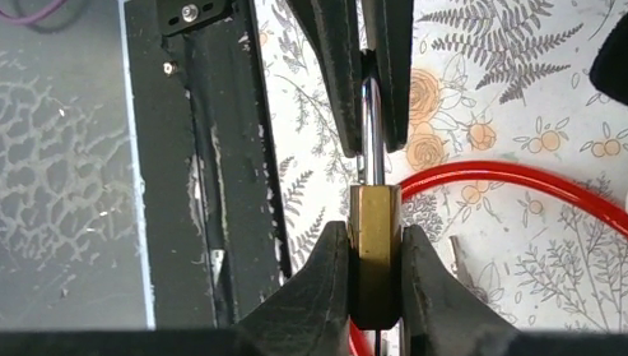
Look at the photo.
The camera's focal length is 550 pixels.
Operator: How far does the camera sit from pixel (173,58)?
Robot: 0.479 meters, roughly.
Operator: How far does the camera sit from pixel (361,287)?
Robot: 0.118 meters, roughly.
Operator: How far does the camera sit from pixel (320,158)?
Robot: 0.408 meters, roughly.
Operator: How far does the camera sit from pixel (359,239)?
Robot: 0.119 meters, roughly.
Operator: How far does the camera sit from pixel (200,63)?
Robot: 0.468 meters, roughly.
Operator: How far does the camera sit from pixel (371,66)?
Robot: 0.122 meters, roughly.
